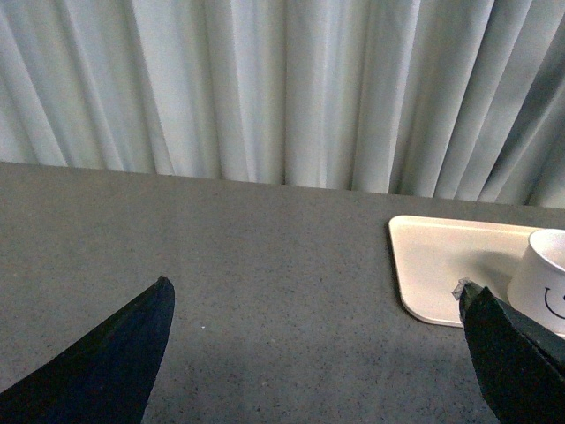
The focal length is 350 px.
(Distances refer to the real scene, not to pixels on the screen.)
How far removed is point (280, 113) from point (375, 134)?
177 millimetres

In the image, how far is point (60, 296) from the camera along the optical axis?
1.421 feet

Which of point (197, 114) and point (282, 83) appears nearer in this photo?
point (282, 83)

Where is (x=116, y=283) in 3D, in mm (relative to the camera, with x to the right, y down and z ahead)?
(-215, 86, 456)

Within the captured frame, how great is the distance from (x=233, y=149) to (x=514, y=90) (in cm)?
47.7

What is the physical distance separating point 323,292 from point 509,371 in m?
0.372

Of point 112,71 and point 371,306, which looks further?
point 112,71

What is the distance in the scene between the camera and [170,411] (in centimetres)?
31.4

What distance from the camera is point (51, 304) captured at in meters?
0.421

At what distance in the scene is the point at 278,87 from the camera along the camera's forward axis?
62.2cm

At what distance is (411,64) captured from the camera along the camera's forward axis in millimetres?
559

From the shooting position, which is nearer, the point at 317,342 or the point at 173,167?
the point at 317,342

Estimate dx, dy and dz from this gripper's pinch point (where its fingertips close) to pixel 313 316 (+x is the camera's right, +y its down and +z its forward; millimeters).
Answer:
(28, 95, 311)

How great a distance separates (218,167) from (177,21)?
27.3cm

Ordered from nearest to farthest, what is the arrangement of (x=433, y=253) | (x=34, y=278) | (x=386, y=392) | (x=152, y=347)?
(x=152, y=347)
(x=386, y=392)
(x=34, y=278)
(x=433, y=253)

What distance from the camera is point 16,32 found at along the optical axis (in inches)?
23.74

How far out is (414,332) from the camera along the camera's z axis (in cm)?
39.5

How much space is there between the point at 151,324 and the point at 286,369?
0.297 meters

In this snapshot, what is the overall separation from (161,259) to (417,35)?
0.507 m

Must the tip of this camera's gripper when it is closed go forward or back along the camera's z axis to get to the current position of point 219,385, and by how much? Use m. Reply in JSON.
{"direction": "forward", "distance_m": 0.234}

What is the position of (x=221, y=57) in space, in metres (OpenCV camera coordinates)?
(-0.100, -0.262, 0.576)

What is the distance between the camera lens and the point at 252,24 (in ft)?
1.842

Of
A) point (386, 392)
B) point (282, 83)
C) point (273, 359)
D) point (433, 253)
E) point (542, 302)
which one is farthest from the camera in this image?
point (282, 83)

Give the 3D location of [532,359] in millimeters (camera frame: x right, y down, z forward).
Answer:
(52, 30, 73)

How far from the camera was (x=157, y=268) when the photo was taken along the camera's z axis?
1.582 ft

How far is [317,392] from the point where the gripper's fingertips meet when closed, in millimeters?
273

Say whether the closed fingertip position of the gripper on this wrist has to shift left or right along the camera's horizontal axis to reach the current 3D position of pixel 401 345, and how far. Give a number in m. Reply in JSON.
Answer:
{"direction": "right", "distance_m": 0.120}
